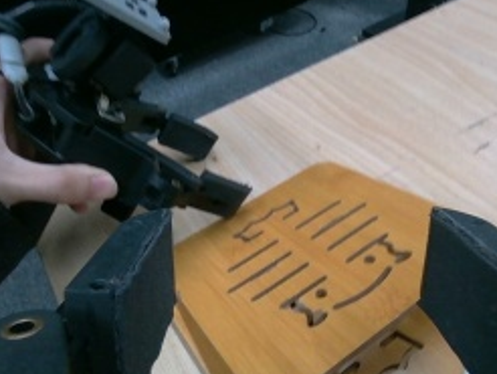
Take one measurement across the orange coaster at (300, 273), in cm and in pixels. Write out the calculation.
Actual span ≈ 14.0 cm
Opposite edges: (209, 339), (427, 200)
Span in pixels = sqrt((427 - 209)^2 + (339 - 200)^2) = 259 px
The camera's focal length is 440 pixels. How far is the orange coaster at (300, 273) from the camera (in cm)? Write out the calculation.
Depth = focal length * actual span / span in pixels = 440 * 14.0 / 259 = 23.8 cm
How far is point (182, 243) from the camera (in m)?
0.282
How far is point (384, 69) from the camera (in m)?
0.392
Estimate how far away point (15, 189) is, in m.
0.208
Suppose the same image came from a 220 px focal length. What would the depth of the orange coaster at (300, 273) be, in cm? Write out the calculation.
Depth = focal length * actual span / span in pixels = 220 * 14.0 / 259 = 11.9 cm
